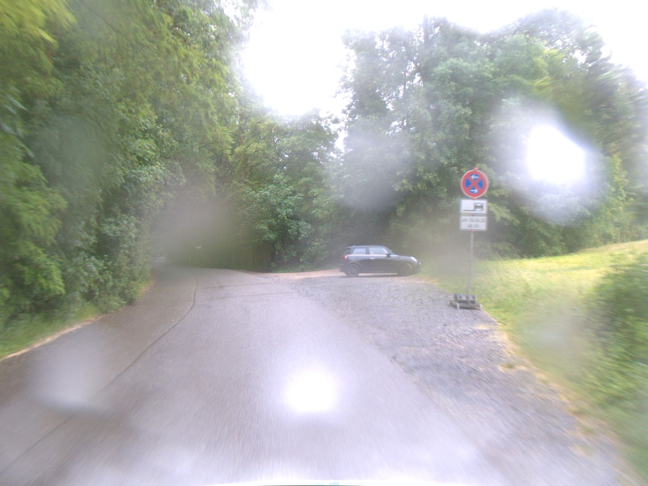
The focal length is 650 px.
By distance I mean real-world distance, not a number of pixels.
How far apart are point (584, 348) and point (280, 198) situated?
3395 cm

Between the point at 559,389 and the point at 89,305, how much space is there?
1219cm

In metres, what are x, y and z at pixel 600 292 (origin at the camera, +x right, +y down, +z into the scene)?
(4.21, 0.72, 10.06)

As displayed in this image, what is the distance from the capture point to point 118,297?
19018 mm

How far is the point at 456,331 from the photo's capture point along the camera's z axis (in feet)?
37.2

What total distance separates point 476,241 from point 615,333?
2821cm

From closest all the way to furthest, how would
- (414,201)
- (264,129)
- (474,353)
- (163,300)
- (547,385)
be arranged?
1. (547,385)
2. (474,353)
3. (163,300)
4. (414,201)
5. (264,129)

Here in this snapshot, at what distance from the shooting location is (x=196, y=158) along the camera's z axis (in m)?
36.6

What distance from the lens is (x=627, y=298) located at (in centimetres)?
931

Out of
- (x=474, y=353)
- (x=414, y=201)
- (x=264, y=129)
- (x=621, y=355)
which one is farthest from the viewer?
(x=264, y=129)

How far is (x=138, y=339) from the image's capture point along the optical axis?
11603 mm

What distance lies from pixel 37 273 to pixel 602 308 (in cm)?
982

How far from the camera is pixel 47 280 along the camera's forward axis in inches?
486

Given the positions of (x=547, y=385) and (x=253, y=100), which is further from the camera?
(x=253, y=100)

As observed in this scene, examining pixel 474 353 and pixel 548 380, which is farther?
pixel 474 353

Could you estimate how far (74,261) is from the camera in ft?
51.0

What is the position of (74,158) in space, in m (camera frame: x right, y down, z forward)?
(-5.42, -1.75, 14.08)

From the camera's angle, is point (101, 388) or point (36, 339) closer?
point (101, 388)

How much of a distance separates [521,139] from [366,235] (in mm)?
13073

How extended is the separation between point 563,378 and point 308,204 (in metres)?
36.8

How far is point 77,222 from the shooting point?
1357cm

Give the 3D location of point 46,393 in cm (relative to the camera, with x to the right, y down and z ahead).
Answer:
(-305, 158, 714)

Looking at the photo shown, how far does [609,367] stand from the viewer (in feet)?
25.0
